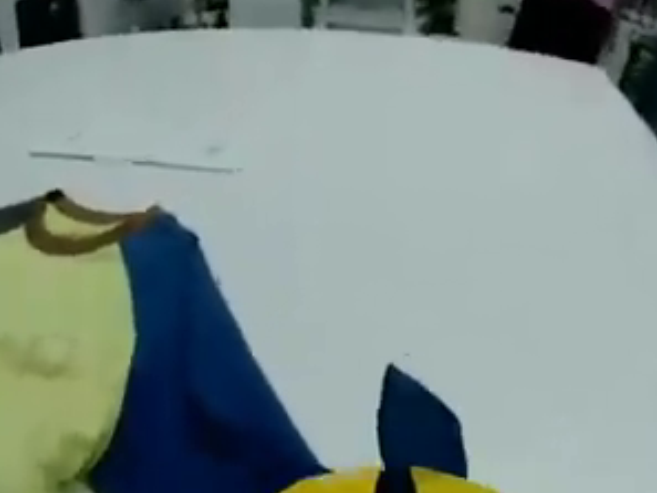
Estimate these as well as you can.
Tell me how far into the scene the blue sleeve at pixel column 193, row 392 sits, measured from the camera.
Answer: 9 inches
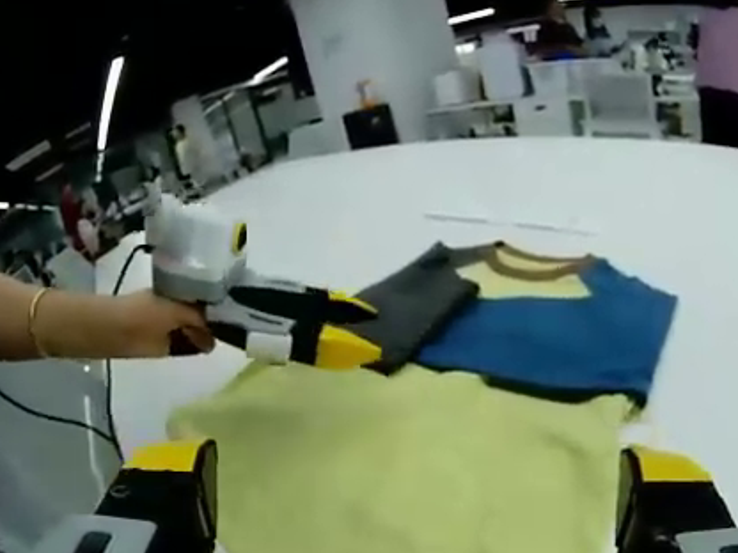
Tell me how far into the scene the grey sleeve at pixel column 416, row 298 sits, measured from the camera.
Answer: 16 inches
